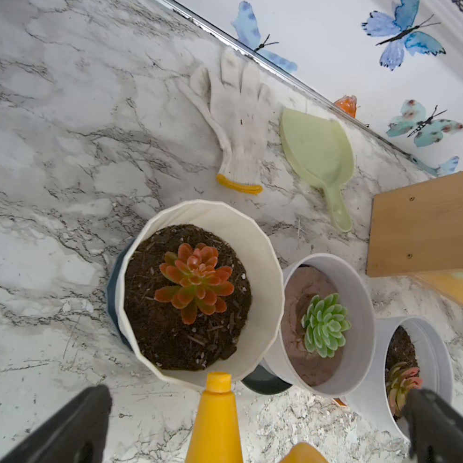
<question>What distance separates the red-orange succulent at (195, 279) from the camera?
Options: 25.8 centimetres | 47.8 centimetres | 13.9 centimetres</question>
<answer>25.8 centimetres</answer>
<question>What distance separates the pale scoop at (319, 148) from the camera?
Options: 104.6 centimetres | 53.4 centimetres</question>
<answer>53.4 centimetres</answer>
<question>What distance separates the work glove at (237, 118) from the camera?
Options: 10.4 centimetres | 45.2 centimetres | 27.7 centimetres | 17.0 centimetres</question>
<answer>45.2 centimetres</answer>
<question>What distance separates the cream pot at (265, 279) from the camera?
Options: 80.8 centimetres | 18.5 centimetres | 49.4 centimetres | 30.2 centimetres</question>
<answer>30.2 centimetres</answer>
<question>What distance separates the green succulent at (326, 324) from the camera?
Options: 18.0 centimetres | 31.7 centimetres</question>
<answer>31.7 centimetres</answer>
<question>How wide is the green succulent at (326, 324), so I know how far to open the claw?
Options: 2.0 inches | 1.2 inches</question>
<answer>2.0 inches</answer>
